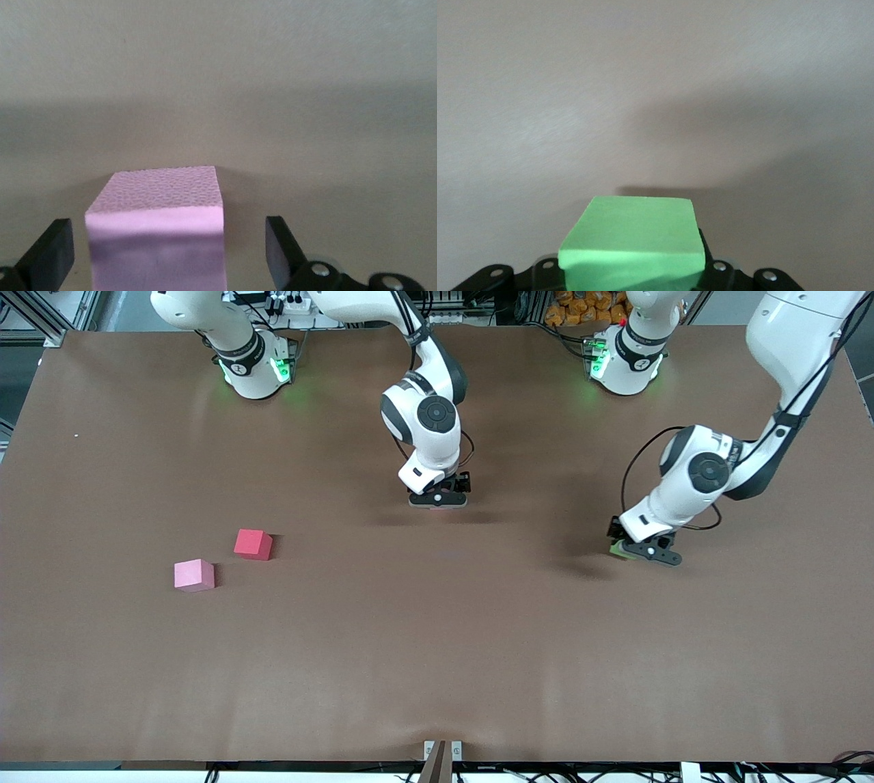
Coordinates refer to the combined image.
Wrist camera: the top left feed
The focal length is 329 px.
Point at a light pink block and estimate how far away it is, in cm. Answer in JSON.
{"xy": [156, 237], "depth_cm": 13.3}
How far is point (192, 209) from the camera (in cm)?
13.3
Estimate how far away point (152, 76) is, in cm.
19.0
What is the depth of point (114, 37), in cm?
18.7
